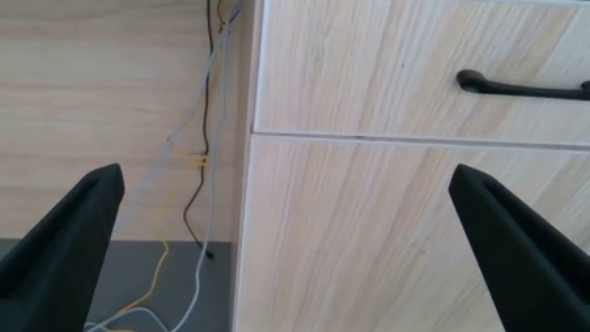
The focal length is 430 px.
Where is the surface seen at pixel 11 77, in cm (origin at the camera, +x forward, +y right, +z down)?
(87.6, -58.1, -18.0)

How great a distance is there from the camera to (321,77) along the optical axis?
1.126ft

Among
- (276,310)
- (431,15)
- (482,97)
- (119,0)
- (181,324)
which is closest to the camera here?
(431,15)

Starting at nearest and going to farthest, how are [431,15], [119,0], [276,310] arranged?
[431,15] < [276,310] < [119,0]

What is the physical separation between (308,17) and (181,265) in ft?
3.358

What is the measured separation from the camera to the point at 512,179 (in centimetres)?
43.9

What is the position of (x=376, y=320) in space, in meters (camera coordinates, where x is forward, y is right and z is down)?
(0.628, 0.115, 0.224)

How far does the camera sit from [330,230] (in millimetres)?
475

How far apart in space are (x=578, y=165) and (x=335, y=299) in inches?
12.25

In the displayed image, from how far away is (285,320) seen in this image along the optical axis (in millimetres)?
613

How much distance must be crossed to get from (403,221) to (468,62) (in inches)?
7.36

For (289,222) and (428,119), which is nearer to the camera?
(428,119)

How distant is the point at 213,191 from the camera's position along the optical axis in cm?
113.1

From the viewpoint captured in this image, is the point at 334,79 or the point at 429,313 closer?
the point at 334,79

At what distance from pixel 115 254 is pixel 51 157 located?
33.5 centimetres

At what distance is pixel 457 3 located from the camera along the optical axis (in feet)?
1.031

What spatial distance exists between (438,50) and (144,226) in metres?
1.051

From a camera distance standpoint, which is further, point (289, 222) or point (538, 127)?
point (289, 222)

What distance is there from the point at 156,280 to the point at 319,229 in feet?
2.752

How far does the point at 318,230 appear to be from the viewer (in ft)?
1.554

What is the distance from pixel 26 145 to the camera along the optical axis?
3.258 ft

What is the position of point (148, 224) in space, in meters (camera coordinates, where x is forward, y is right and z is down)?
(1.206, -0.412, 0.168)

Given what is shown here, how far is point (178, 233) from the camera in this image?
1.235 meters
